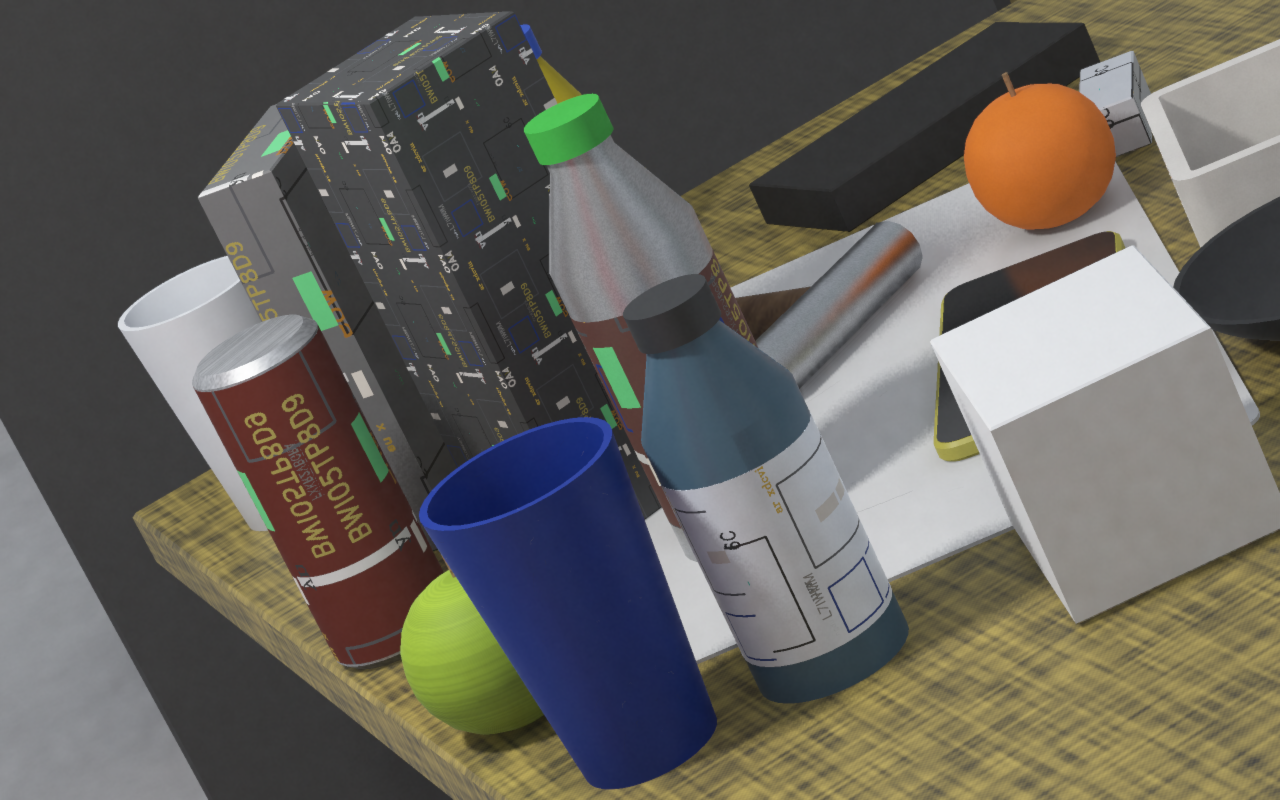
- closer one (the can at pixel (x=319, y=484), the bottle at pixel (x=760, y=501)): The bottle.
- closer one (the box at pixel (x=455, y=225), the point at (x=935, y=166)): The box at pixel (x=455, y=225).
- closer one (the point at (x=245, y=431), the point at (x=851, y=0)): The point at (x=245, y=431).
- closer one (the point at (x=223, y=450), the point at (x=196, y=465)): The point at (x=223, y=450).
